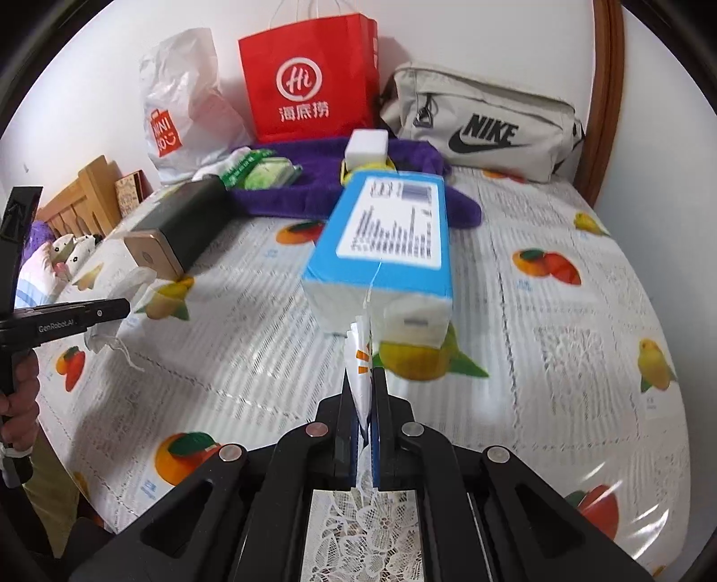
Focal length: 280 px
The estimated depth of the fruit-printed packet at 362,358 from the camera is 106 mm.
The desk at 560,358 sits 168 mm from the camera.
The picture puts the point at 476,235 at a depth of 271 mm.
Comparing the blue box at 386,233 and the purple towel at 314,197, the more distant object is the purple towel.
